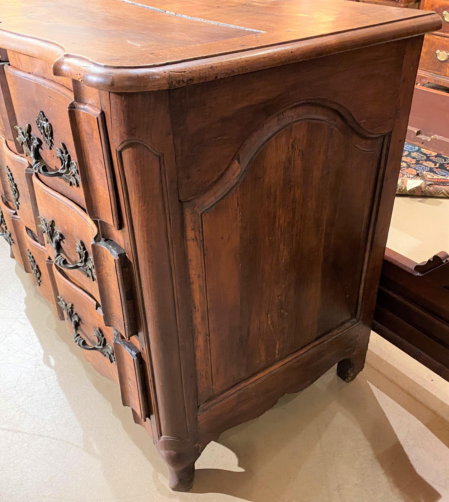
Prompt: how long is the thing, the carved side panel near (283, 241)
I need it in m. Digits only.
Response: 0.63

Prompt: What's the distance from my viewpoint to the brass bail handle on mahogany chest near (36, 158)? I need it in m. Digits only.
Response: 1.53

